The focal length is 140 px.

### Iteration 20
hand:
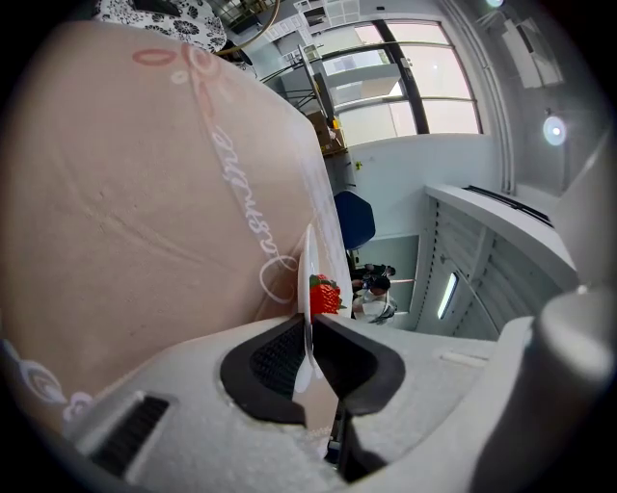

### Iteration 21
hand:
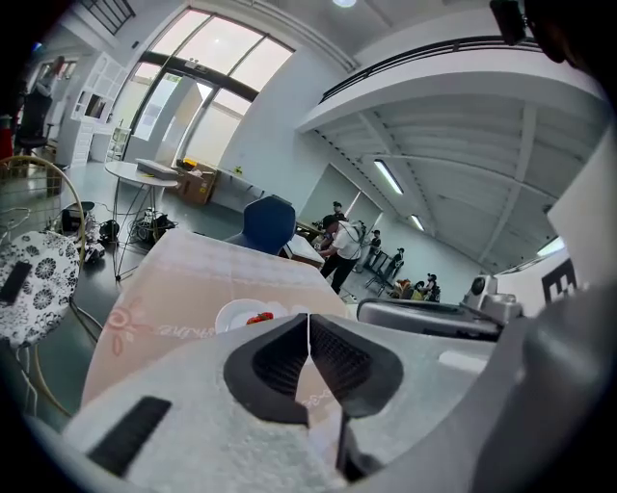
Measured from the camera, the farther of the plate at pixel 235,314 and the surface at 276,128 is the surface at 276,128.
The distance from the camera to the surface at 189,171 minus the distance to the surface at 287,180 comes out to -124 cm.
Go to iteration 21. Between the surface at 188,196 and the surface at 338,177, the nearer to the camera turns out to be the surface at 188,196.
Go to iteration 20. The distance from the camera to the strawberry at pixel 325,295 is 13 cm.
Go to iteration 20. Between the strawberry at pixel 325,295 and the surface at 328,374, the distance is 7 cm.
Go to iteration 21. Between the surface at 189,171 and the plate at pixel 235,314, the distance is 329 cm.
